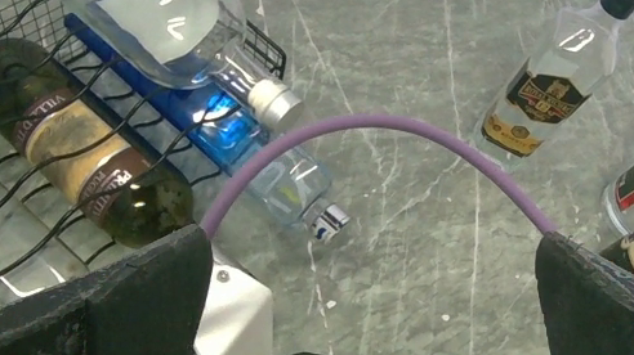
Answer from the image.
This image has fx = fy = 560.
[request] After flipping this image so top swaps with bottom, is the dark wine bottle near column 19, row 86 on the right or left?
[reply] Left
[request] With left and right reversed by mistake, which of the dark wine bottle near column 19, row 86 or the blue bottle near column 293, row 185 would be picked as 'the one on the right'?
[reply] The dark wine bottle
